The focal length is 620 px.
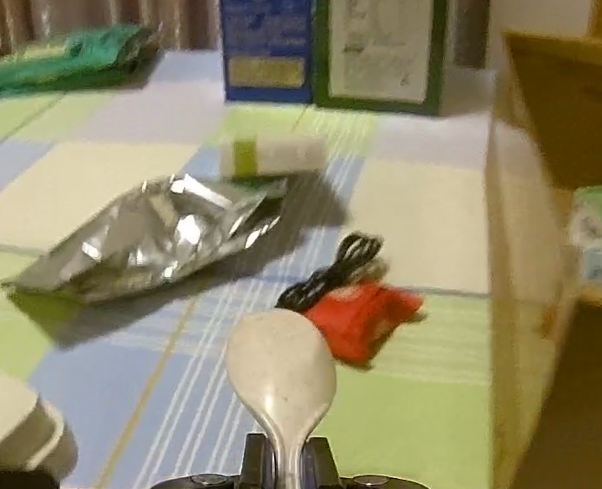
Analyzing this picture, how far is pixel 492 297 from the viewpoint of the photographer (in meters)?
0.35

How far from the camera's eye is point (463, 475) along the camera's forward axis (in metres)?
0.26

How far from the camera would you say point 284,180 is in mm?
408

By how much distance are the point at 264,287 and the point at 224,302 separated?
0.03m

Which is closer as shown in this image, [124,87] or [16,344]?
[16,344]

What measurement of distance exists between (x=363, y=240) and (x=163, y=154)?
23.2 centimetres

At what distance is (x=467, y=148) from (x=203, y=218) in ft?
0.89

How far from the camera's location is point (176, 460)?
27.0 cm

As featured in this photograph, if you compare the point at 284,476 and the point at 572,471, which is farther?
the point at 572,471

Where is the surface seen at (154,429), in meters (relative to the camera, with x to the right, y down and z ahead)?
(-0.070, 0.088, 0.286)

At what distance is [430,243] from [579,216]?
0.346ft

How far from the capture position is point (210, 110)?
62.1 cm

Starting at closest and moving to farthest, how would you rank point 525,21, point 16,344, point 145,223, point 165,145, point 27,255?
point 16,344 < point 145,223 < point 27,255 < point 165,145 < point 525,21

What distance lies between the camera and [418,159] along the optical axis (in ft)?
1.73

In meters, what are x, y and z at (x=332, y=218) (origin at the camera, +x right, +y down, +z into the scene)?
(0.022, -0.019, 0.449)

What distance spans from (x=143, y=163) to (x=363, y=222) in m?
0.21

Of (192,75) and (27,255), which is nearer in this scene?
(27,255)

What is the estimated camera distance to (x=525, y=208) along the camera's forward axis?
0.25 meters

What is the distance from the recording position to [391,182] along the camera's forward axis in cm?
49.4

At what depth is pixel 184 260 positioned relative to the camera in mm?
379

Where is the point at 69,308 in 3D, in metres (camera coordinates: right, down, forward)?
(-0.142, 0.038, 0.366)

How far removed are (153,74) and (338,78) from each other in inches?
9.75

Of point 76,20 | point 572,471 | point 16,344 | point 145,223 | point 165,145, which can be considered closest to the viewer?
point 572,471
